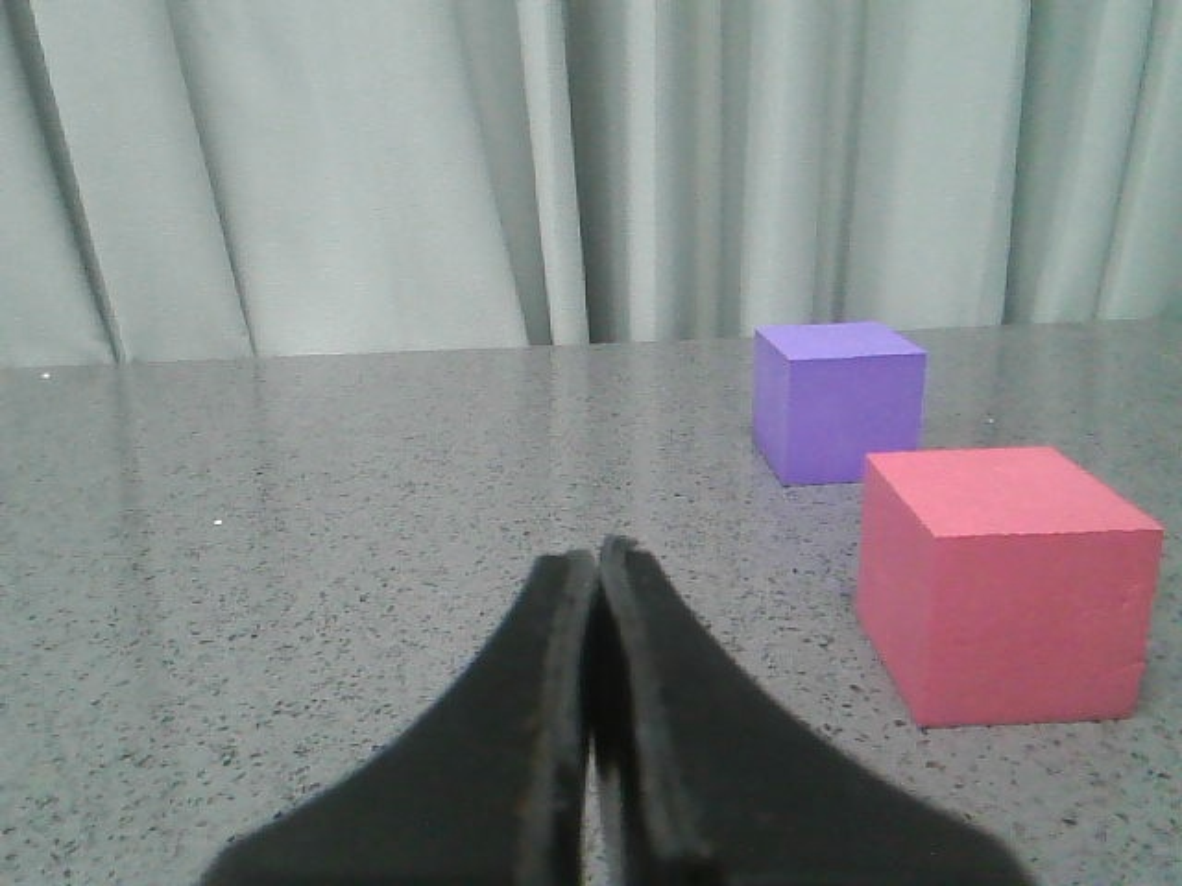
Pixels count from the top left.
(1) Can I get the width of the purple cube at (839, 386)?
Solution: Around 7.9 cm across.
